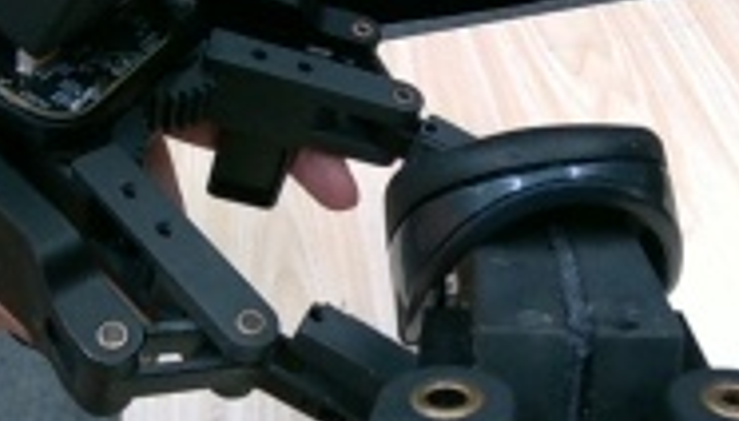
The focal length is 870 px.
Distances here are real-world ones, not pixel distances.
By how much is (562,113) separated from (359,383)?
1.030 ft

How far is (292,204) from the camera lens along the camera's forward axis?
422mm

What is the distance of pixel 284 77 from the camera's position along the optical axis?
0.193m

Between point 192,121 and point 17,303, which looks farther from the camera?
point 192,121

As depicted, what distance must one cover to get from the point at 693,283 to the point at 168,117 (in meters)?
0.251

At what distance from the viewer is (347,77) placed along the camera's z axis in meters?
0.199

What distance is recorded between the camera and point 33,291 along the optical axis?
15.3 cm

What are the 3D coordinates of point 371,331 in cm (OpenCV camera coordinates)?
(0.1, 2.2, 15.8)

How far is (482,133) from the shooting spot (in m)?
0.439

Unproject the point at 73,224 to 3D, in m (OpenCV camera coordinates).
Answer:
(-0.055, 0.003, 0.170)

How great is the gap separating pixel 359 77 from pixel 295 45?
2.2 centimetres

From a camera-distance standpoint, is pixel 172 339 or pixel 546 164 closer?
pixel 546 164

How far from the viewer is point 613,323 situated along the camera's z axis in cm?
7.9

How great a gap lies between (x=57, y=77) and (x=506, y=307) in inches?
4.61

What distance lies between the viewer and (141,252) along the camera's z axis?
0.162 metres

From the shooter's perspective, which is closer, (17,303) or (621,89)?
(17,303)

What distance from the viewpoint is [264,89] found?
195 millimetres

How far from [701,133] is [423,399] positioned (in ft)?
1.271

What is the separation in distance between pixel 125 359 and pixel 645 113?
34.9 centimetres

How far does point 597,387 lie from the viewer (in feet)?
0.255

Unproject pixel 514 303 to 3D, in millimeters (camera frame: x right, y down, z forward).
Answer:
(15, 9, 85)

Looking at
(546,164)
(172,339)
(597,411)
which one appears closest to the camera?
(597,411)

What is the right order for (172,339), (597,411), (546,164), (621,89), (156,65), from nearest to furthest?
(597,411) < (546,164) < (172,339) < (156,65) < (621,89)
